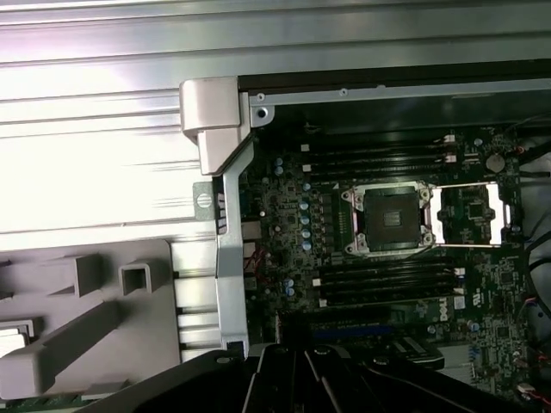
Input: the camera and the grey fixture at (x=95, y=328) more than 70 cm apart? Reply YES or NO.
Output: NO
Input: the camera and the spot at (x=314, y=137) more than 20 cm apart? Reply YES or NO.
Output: YES
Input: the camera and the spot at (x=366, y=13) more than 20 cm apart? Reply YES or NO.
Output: YES
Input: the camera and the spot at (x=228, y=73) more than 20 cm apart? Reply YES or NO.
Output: YES
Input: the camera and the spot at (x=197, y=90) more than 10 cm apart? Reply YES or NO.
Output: YES
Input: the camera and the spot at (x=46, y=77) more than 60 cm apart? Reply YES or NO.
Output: NO
